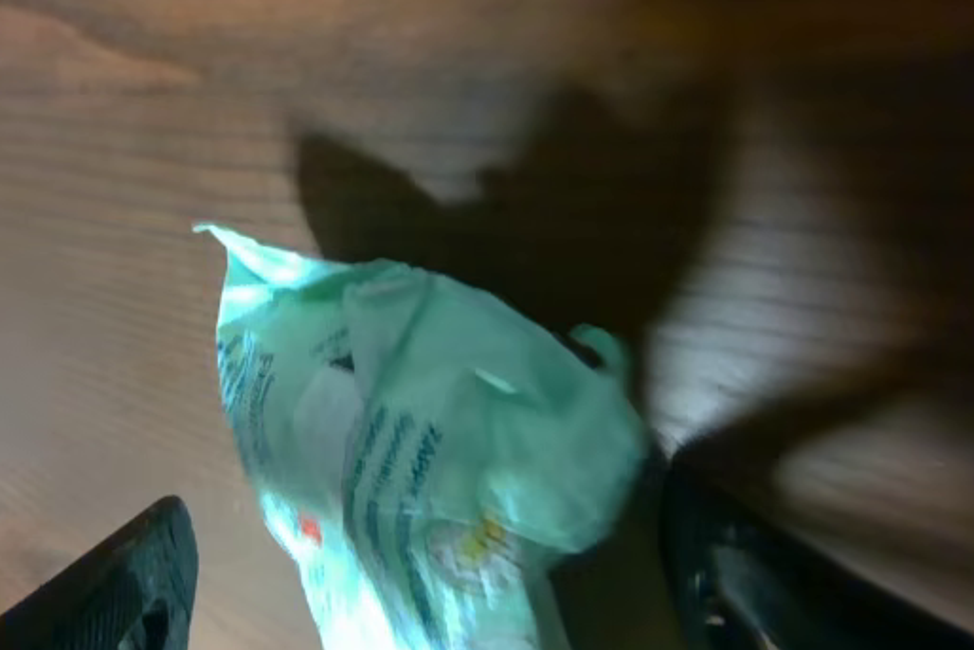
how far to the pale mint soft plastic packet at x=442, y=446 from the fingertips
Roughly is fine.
It's 3 cm.
